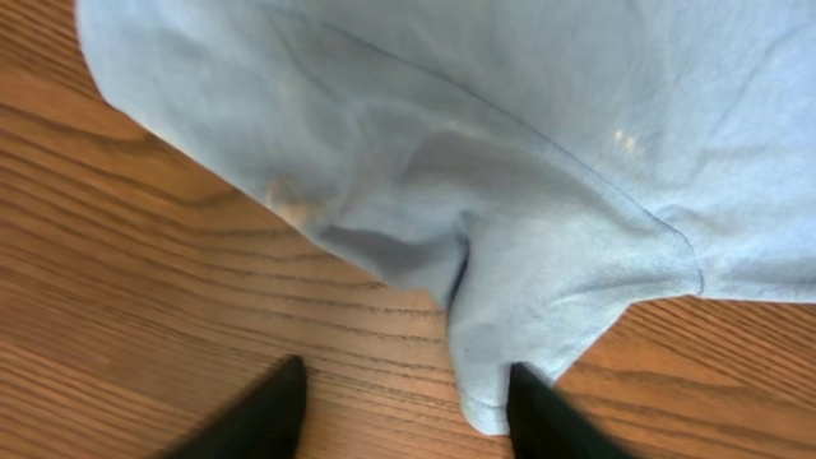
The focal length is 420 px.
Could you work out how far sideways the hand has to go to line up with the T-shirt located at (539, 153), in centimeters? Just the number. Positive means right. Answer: 4.6
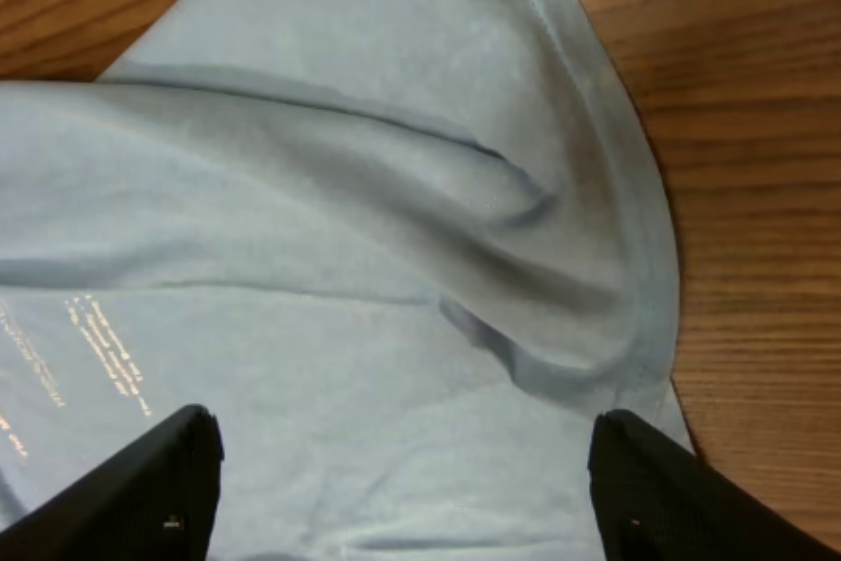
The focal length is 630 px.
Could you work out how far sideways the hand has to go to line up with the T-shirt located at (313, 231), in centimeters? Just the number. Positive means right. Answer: -3.8
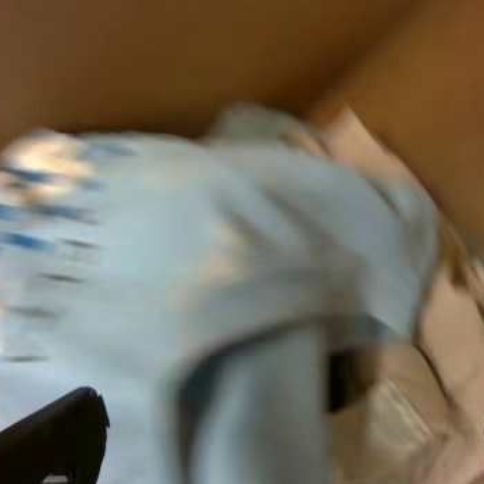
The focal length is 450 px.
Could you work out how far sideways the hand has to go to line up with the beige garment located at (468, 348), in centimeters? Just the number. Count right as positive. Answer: 9.9
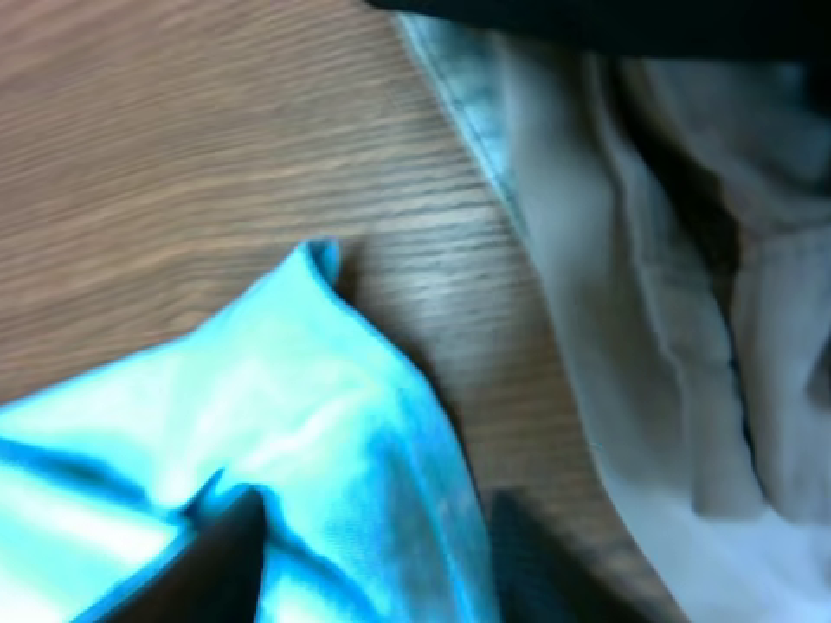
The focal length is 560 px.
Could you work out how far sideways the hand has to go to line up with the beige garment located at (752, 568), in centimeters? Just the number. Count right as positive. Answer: 7.4
